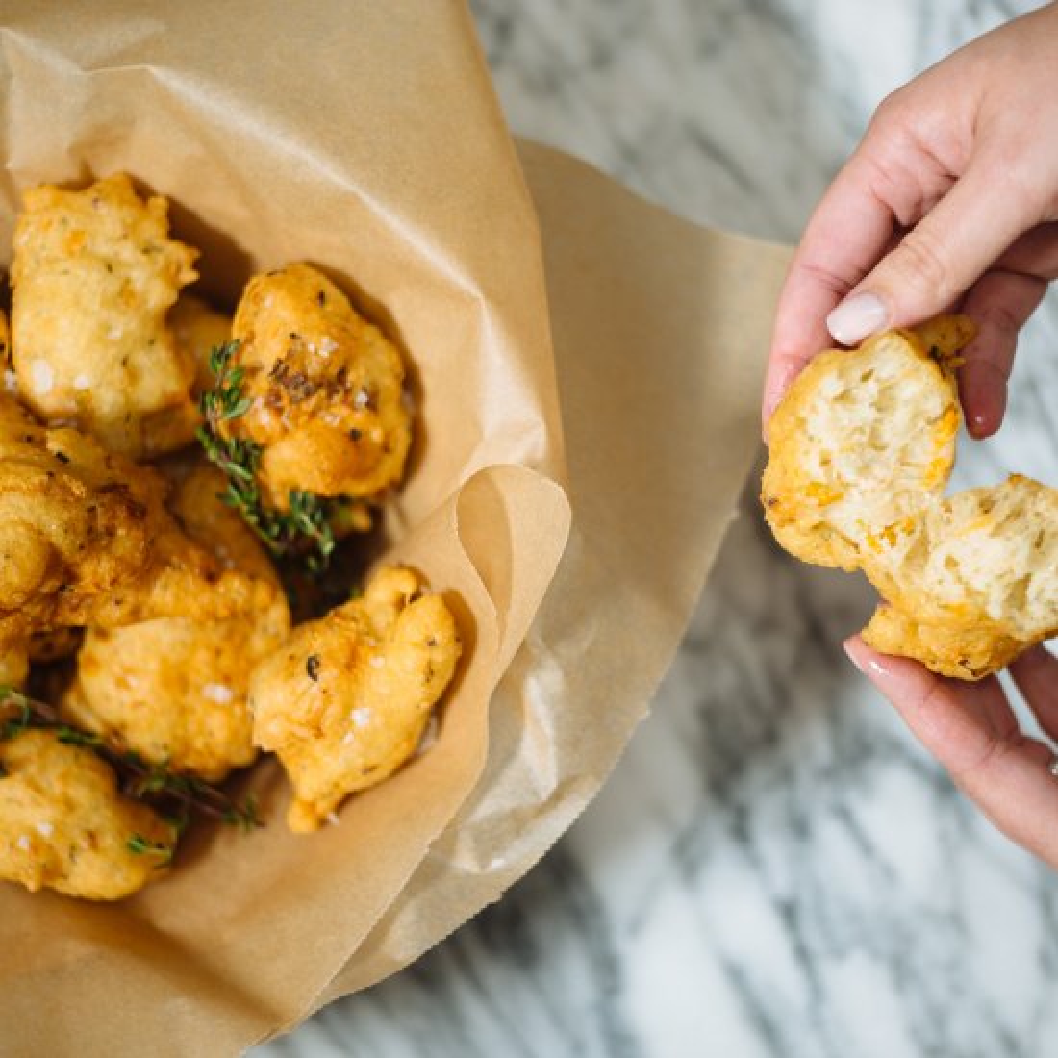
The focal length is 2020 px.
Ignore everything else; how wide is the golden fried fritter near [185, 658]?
4.0cm
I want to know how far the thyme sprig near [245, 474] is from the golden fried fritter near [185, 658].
4.7cm
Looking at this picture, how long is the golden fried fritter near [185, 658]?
7.1cm
